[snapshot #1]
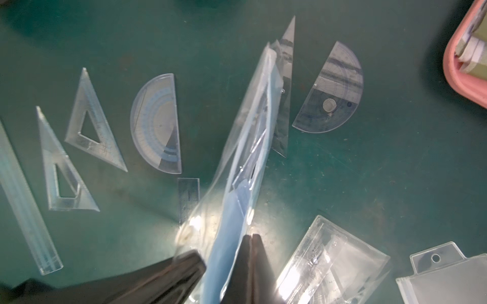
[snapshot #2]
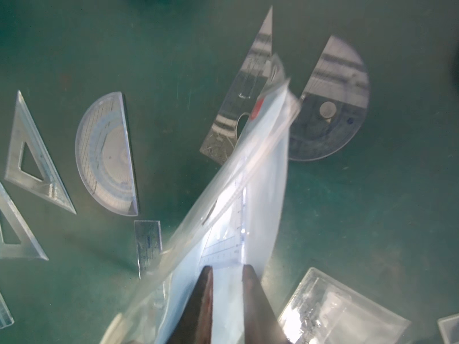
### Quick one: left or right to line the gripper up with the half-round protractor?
right

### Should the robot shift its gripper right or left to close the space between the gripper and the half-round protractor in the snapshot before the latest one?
right

